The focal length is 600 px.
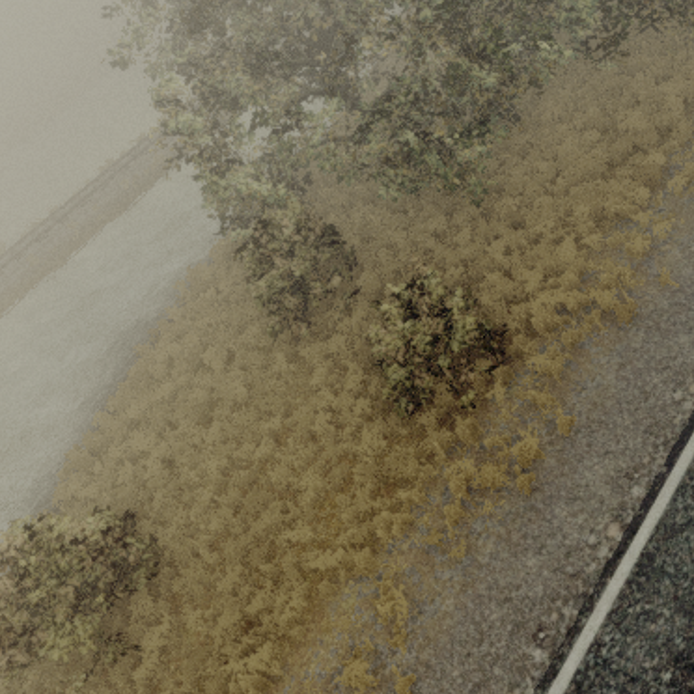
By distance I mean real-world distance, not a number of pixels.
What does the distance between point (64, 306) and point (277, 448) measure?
1634 cm

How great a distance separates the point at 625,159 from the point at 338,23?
326 inches

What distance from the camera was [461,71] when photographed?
42.8ft

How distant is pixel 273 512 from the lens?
499 inches

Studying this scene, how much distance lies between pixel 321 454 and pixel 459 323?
4286mm

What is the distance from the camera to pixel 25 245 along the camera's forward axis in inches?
1183

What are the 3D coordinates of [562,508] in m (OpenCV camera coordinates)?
(3.54, 2.62, 10.18)

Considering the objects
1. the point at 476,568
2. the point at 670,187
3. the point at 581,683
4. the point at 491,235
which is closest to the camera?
the point at 581,683

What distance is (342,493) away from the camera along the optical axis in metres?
12.5

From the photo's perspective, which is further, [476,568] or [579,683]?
[476,568]

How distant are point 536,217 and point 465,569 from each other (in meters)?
8.82

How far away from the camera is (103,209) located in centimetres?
3000

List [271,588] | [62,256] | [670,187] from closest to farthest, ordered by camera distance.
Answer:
[271,588]
[670,187]
[62,256]

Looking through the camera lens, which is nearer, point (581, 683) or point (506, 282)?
point (581, 683)

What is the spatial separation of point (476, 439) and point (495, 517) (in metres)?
1.58

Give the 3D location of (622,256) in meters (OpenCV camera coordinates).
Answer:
(5.99, -2.02, 13.14)

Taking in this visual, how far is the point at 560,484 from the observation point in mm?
10463

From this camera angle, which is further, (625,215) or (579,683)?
(625,215)

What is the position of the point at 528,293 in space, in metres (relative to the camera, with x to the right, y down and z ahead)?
(4.12, -1.26, 13.67)

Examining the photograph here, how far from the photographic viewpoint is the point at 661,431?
10.3m

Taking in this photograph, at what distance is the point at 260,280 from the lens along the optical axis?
14.8 metres

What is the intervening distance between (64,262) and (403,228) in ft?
62.8
